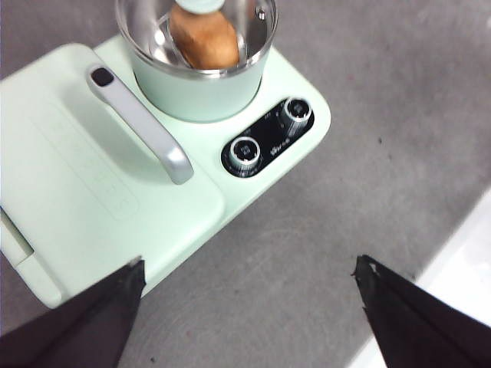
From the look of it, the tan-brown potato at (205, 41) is 0.339 m from the camera.
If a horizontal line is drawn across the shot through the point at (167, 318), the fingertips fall above it.
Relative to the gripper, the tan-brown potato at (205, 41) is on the left.
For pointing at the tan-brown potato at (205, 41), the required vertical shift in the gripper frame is up.
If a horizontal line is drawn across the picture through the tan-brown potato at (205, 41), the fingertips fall below it.
